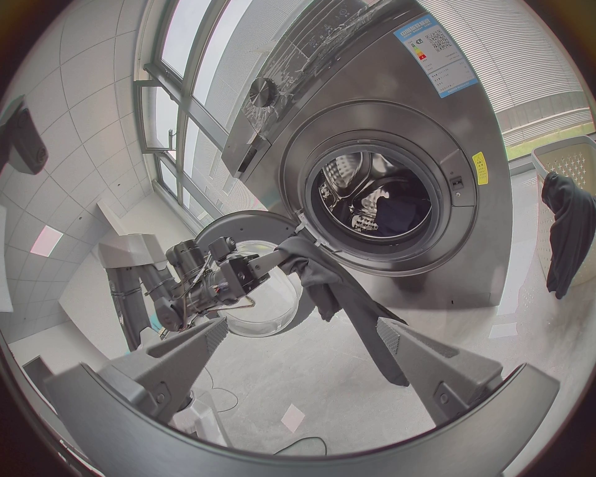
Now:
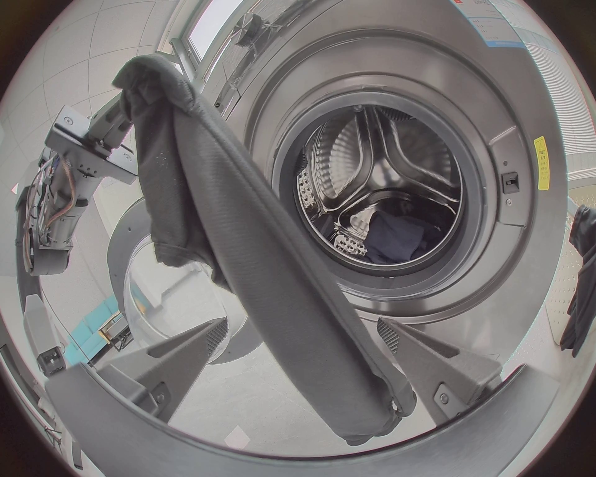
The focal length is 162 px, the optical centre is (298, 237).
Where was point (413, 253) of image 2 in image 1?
[410, 225]
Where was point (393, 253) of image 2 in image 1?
[396, 227]
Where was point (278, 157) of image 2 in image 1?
[308, 183]
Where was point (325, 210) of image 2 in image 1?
[339, 198]
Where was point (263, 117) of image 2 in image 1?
[291, 157]
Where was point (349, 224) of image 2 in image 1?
[361, 206]
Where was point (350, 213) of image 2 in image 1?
[361, 197]
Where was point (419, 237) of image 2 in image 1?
[413, 213]
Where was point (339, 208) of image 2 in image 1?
[351, 194]
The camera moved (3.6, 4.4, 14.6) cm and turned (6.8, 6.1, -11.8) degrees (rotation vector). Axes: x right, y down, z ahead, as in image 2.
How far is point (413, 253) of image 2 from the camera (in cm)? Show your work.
Match in image 1: (410, 225)
Lens distortion: too large to triangulate
Depth: about 28.0 cm
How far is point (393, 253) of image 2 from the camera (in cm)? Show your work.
Match in image 1: (396, 227)
Lens distortion: too large to triangulate
Depth: about 31.8 cm
